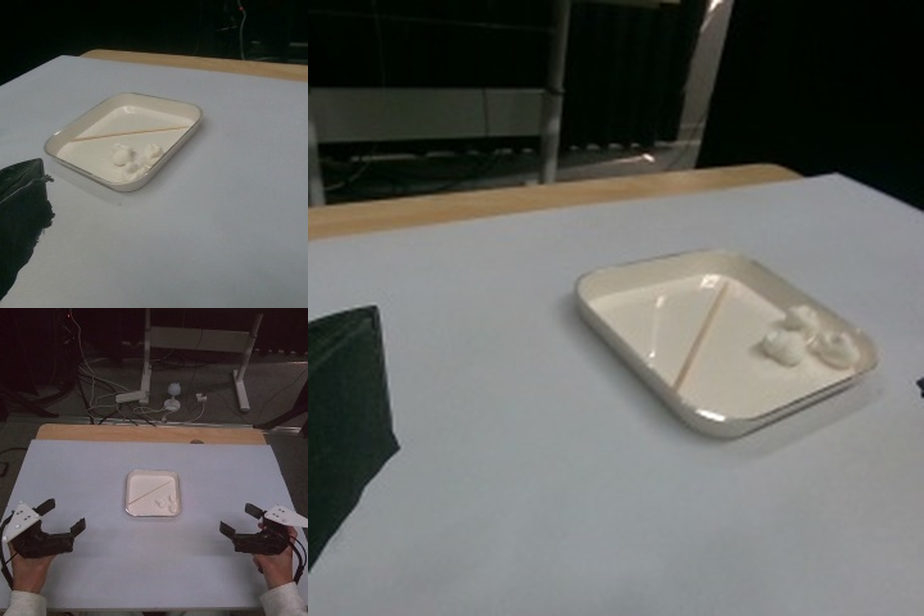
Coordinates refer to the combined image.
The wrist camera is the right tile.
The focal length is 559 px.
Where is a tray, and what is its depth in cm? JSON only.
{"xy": [617, 279], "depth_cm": 37.7}
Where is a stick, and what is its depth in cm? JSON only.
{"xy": [701, 334], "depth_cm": 35.3}
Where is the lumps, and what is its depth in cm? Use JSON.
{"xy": [789, 345], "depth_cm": 33.8}
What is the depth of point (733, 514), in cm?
24.3
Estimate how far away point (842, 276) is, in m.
0.454
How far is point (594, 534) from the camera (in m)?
0.225
